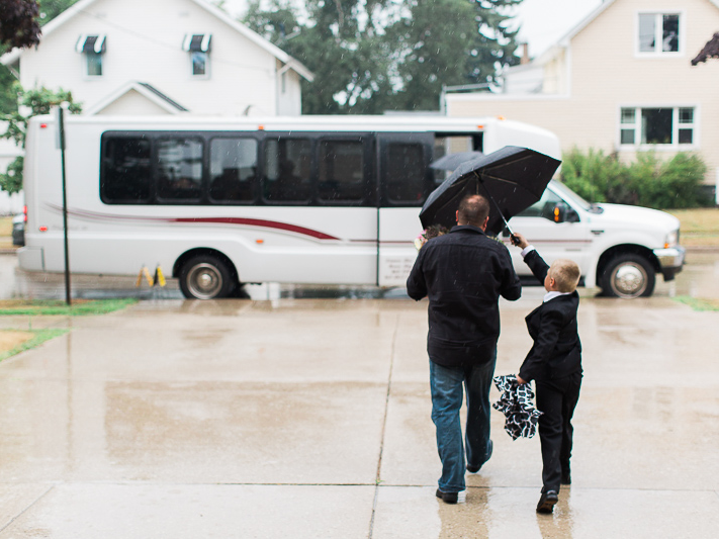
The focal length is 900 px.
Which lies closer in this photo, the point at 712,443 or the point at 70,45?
the point at 712,443

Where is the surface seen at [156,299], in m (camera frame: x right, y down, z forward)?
(-3.04, 0.45, 13.39)

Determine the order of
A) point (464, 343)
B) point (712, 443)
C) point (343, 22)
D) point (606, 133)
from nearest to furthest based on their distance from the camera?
point (464, 343) → point (712, 443) → point (606, 133) → point (343, 22)

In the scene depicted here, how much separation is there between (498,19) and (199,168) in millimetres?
60891

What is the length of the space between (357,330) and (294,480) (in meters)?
5.06

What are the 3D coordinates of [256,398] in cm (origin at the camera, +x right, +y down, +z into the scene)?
(-82, 102, 708)

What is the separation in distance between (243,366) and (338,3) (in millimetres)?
46778

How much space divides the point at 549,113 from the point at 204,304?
20.3m

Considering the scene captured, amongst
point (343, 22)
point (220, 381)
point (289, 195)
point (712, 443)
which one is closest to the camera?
point (712, 443)

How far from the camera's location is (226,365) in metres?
8.31

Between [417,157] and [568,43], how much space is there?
19061 millimetres

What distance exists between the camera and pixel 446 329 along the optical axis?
482 centimetres

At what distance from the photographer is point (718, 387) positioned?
7.30 m

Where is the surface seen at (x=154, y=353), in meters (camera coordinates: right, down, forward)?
(-2.03, 0.83, 8.85)

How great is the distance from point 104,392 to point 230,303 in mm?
5428

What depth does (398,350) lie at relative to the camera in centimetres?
908

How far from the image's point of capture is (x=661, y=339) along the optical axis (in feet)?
31.0

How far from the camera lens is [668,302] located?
12122 millimetres

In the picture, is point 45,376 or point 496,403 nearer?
point 496,403

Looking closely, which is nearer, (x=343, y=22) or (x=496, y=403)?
(x=496, y=403)

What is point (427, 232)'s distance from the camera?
19.6ft

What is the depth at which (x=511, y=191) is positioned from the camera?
5.63 metres

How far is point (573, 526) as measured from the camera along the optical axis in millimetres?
4547
